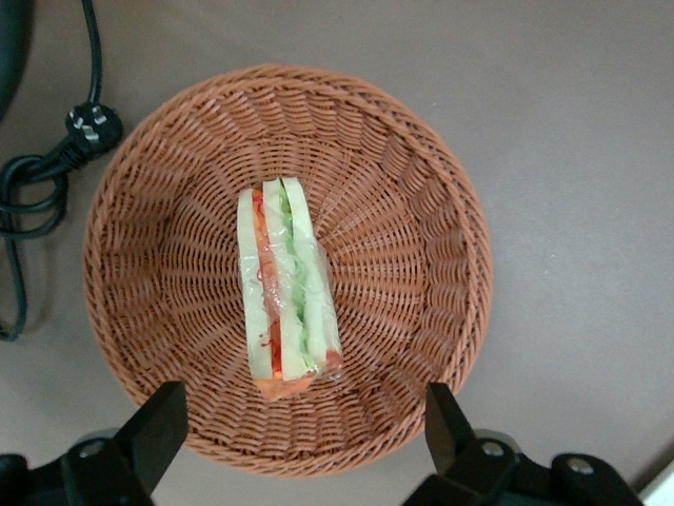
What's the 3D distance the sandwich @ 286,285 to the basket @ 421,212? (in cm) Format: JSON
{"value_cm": 12.2}
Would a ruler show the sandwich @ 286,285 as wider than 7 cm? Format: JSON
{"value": false}
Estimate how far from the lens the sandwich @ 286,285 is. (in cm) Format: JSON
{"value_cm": 24.3}
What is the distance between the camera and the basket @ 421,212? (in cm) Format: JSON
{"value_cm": 30.5}
